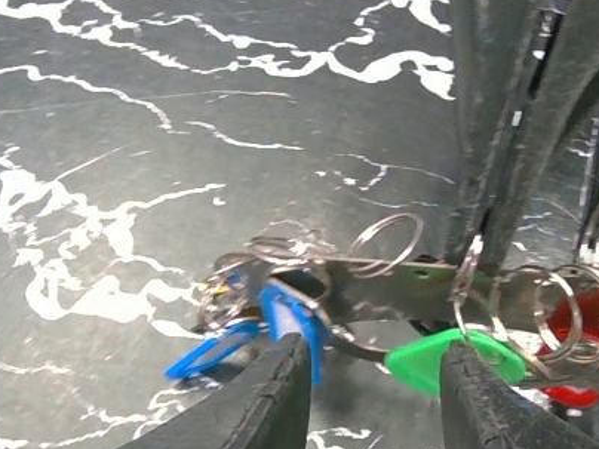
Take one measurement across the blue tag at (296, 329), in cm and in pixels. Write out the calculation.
Physical size ≈ 2.6 cm
Opposite edges: (263, 291), (323, 359)
Apparent size = √((323 − 263)² + (359 − 291)²) = 91 px
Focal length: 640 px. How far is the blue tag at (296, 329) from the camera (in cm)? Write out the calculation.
Depth = focal length × physical size ÷ apparent size = 640 × 2.6 ÷ 91 = 18.3 cm
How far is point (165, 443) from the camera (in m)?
0.08
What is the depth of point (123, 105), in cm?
29.5
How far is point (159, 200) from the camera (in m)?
0.28
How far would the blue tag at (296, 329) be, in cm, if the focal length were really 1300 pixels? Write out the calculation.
Depth = focal length × physical size ÷ apparent size = 1300 × 2.6 ÷ 91 = 37.1 cm
